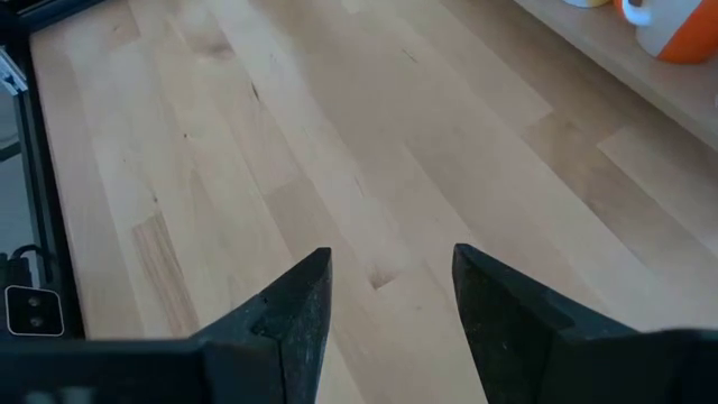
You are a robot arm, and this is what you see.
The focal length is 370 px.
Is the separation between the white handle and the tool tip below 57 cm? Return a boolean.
true
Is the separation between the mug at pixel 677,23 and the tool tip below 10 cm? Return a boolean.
false
